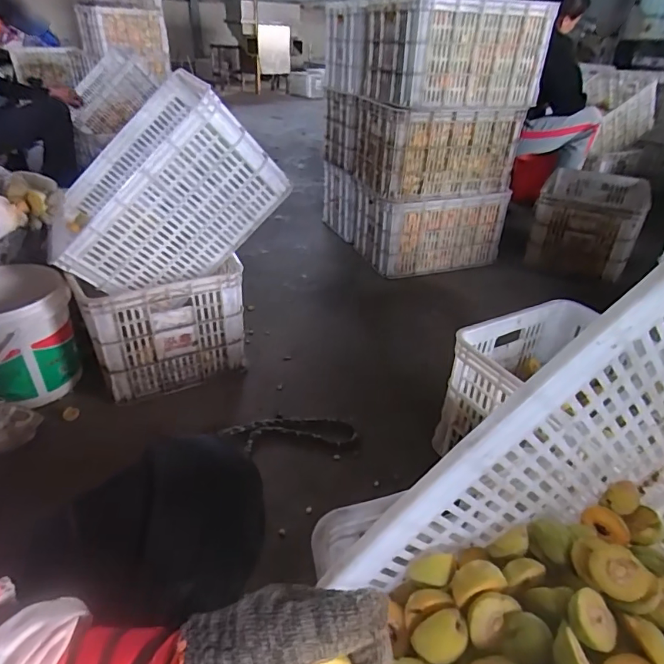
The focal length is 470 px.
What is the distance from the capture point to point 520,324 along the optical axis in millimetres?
957

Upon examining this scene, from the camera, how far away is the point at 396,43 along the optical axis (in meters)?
1.298

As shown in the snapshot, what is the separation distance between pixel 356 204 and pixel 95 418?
120.1cm

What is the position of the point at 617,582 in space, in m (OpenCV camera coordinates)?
(0.260, 0.227, 0.428)

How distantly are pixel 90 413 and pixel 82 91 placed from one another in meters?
1.759

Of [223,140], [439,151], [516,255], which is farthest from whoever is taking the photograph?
[516,255]

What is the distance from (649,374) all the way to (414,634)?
32.2cm

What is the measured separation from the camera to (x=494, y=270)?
1.754 metres

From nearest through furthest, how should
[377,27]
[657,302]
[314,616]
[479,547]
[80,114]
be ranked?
1. [314,616]
2. [657,302]
3. [479,547]
4. [377,27]
5. [80,114]

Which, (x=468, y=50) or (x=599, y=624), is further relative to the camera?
(x=468, y=50)

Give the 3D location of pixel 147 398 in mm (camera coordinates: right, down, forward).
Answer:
(-431, 156, 1100)

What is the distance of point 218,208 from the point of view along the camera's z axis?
3.512 feet

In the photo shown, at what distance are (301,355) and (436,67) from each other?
2.973ft

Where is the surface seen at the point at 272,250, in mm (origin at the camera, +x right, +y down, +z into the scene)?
(-241, -332, 1921)

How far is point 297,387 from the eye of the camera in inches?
45.32

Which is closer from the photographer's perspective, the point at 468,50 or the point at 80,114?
the point at 468,50

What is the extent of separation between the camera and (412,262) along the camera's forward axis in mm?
1703

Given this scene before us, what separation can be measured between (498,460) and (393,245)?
1.283m

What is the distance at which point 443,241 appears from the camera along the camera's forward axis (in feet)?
5.593

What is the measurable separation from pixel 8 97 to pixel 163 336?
1566 millimetres

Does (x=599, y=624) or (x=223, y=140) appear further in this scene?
(x=223, y=140)

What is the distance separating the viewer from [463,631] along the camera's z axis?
0.415 meters

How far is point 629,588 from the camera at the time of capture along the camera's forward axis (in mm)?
421
